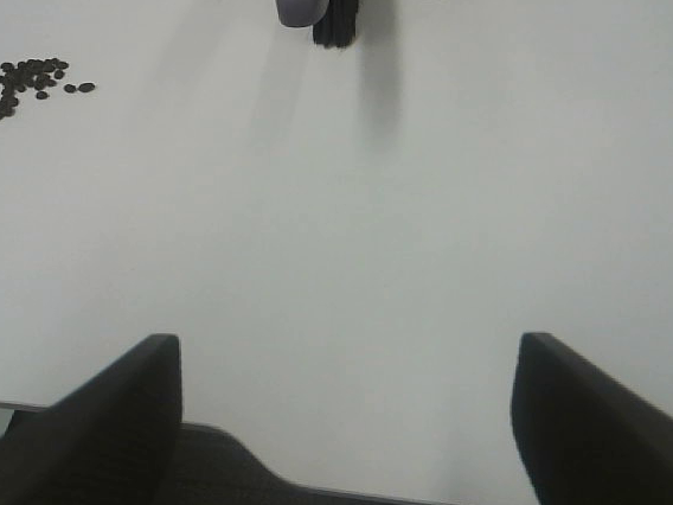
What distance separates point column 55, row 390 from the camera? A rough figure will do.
367 mm
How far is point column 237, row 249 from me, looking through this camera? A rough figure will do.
401 mm
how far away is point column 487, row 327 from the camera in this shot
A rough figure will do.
355 mm
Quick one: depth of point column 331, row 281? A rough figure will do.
382 mm
